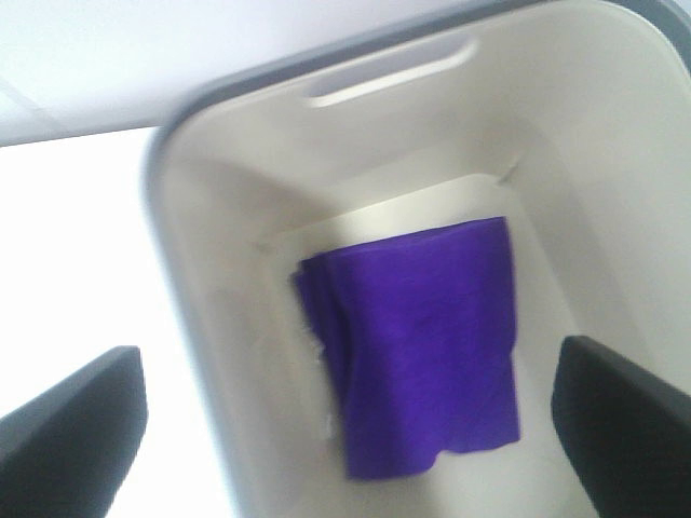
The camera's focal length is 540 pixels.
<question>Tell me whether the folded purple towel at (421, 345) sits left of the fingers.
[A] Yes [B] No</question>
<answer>B</answer>
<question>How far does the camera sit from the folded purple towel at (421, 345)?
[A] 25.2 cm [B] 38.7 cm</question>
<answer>B</answer>
